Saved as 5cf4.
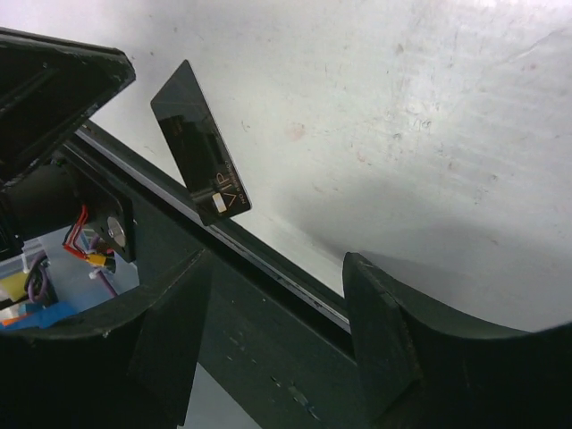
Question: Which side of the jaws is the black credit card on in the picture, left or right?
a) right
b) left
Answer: b

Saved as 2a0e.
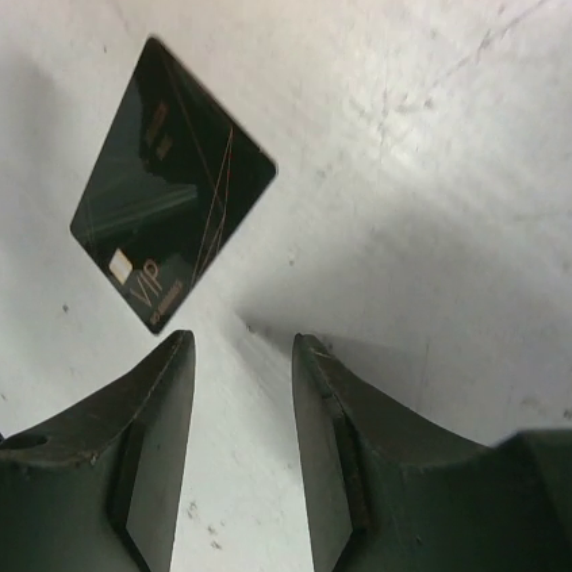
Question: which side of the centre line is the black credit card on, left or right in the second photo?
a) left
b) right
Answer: a

